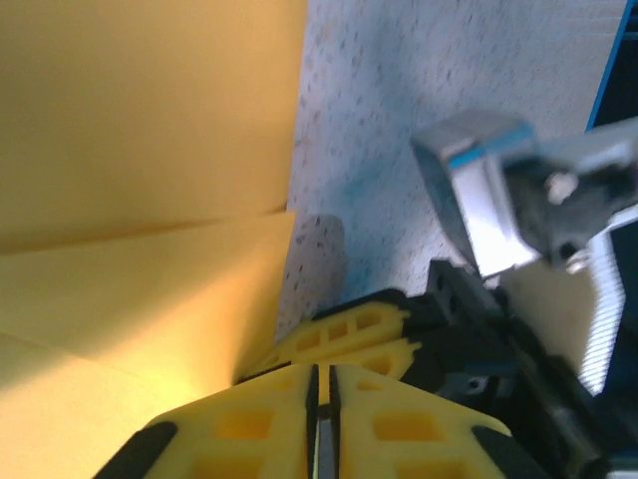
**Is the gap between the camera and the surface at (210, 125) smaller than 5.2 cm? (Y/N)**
N

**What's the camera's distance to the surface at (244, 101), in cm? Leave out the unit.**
10.5

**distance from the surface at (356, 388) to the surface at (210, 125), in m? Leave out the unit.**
0.072

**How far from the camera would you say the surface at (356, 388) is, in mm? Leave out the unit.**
74

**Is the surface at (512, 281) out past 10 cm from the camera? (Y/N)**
Y

